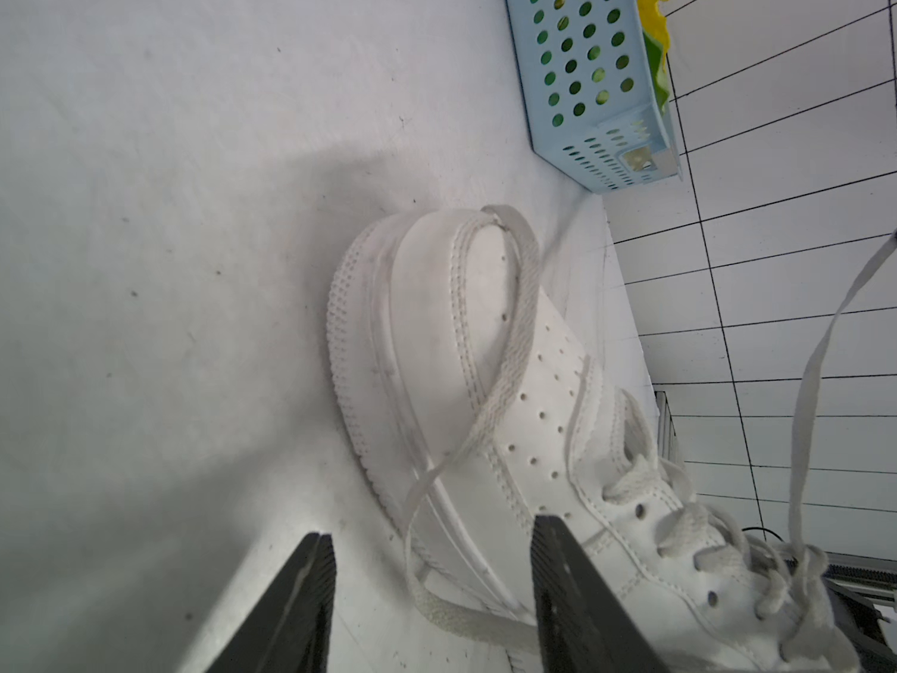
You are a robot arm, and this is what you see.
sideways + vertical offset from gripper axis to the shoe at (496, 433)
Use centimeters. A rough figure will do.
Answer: 2 right, 1 up
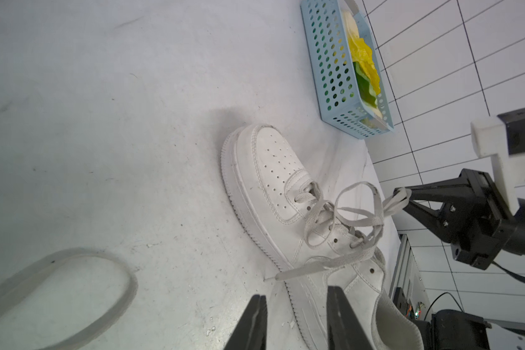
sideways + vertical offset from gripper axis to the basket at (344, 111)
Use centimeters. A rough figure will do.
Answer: 11 right, 2 up
